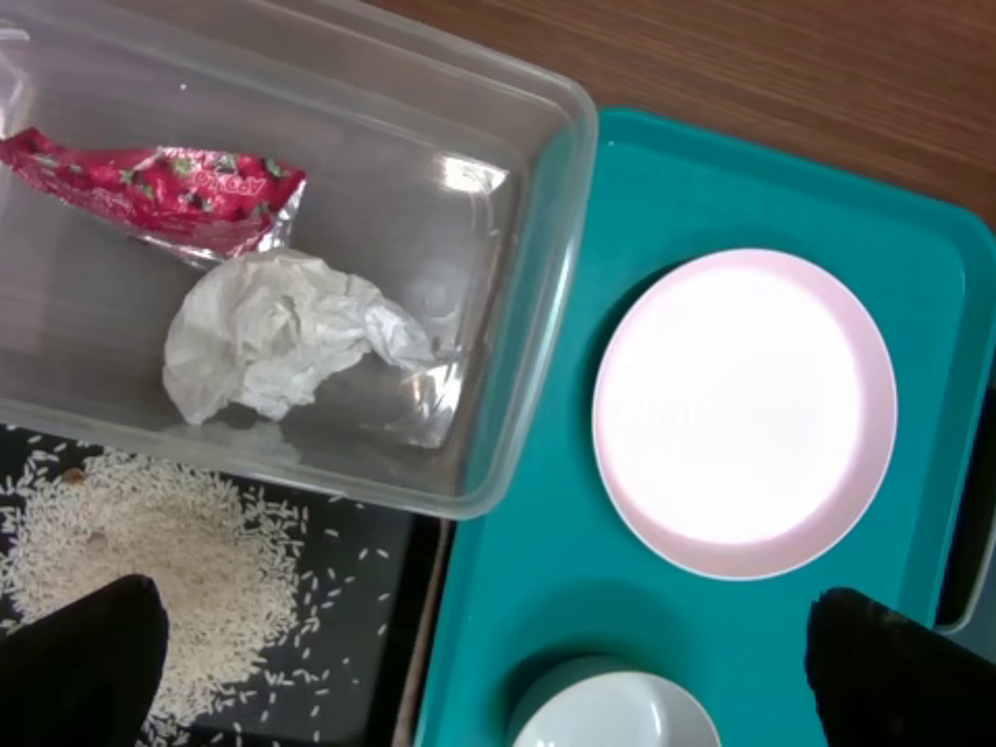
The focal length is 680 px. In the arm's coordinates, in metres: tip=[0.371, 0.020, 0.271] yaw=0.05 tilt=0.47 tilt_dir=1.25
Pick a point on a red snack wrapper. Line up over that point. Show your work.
Red snack wrapper: pixel (204, 200)
Going straight down, the gripper lands at: (396, 428)
Error right in the image ≈ -0.095 m
Error up in the image ≈ 0.114 m
Image right, in the arm's axes = (cos(yaw), sin(yaw)) = (cos(0.05), sin(0.05)) = (0.999, 0.050)
Image up, in the arm's axes = (-sin(yaw), cos(yaw)) = (-0.050, 0.999)
Move = error right · image right + error up · image up = -0.095 · (0.999, 0.050) + 0.114 · (-0.050, 0.999) = (-0.101, 0.109) m
New position = tip + move = (0.371, 0.020) + (-0.101, 0.109) = (0.270, 0.129) m
Length of the move = √((-0.101)² + 0.109²) = 0.149 m
Lined up already (within 0.02 m)? 0.149 ≥ 0.02, so no
